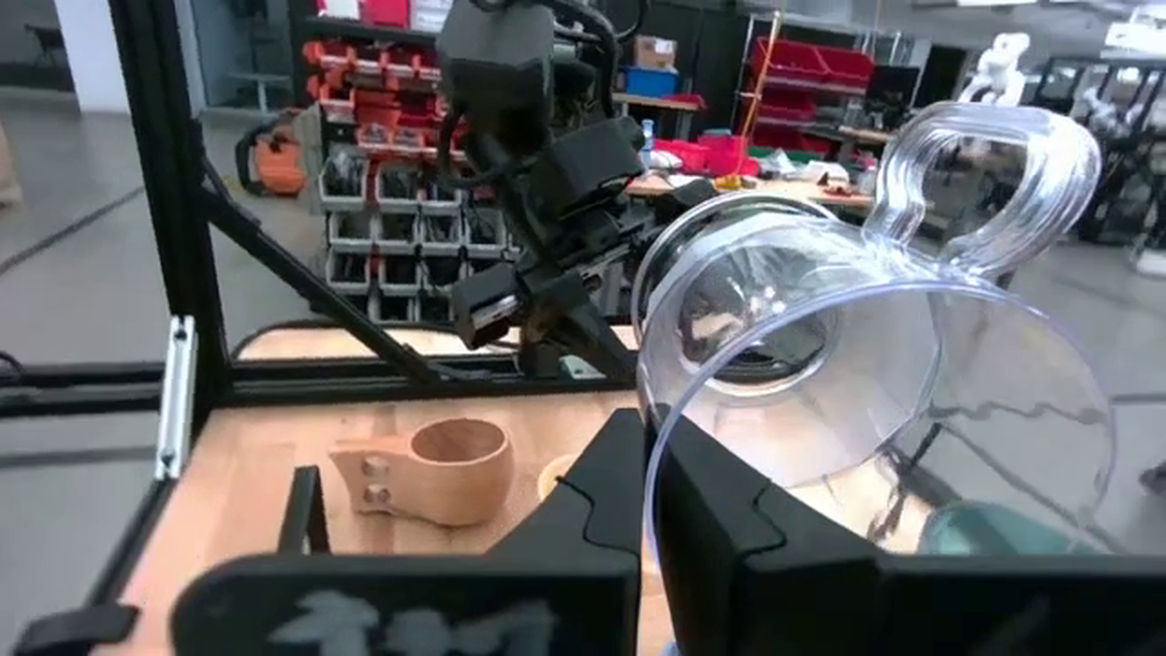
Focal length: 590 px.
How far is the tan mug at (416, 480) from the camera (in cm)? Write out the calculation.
True size ~ 14.1 cm
Edges: (350, 494), (513, 461)
Size in the image = sqrt((513 - 350)**2 + (494 - 461)**2) = 166 px
Depth = focal length * true size / size in the image = 590 * 14.1 / 166 = 50.1 cm
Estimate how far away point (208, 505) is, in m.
0.497
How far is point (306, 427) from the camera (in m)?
0.608
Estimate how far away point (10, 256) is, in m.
2.759
